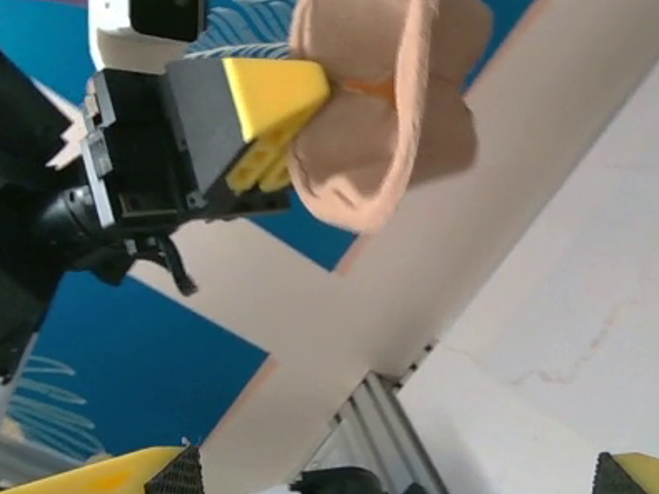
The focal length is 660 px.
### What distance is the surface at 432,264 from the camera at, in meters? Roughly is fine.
The distance from the camera to the surface at 432,264 is 0.81 meters.

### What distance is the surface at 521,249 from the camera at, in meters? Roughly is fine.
The distance from the camera to the surface at 521,249 is 0.72 meters.

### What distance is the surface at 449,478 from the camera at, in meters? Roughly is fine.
The distance from the camera to the surface at 449,478 is 0.62 meters.

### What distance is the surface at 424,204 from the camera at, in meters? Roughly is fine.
The distance from the camera to the surface at 424,204 is 0.79 meters.

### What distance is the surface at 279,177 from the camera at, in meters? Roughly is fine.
The distance from the camera to the surface at 279,177 is 0.30 meters.

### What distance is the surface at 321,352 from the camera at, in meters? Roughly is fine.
The distance from the camera to the surface at 321,352 is 0.82 meters.

